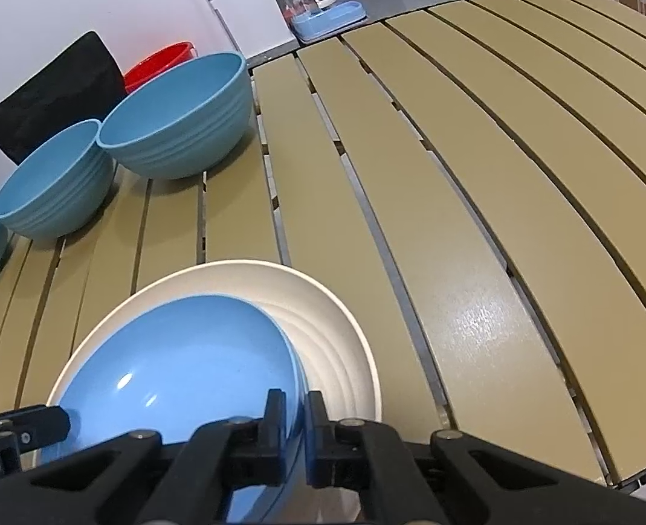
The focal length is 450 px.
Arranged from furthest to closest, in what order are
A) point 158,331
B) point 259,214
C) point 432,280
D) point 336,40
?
point 336,40
point 259,214
point 432,280
point 158,331

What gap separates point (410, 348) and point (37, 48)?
192.2cm

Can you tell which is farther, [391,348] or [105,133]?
[105,133]

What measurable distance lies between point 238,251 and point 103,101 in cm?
91.7

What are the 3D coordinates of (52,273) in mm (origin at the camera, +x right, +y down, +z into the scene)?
(-267, 7, 388)

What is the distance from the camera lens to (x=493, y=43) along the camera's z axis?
0.381 metres

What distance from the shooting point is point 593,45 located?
0.335 meters

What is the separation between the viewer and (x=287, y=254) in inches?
11.22

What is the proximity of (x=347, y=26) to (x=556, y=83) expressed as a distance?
157.4 centimetres

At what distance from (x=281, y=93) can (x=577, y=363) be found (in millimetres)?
374

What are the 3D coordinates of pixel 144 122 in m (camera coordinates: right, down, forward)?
(-0.173, -0.141, 0.403)

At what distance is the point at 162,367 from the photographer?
20.0 cm

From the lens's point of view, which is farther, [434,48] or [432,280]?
[434,48]

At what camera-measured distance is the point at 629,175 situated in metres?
0.230

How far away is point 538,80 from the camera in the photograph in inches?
12.56

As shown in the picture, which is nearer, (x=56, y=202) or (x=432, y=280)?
(x=432, y=280)

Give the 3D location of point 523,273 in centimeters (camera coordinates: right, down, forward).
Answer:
(10.3, 0.4, 21.5)

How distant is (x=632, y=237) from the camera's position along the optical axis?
8.02 inches

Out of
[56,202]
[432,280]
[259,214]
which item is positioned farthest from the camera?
[56,202]

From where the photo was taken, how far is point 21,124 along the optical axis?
86.5 centimetres

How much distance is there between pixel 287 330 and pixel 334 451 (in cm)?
13.6

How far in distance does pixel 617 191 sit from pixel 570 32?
0.245 metres

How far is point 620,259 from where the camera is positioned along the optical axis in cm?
20.1
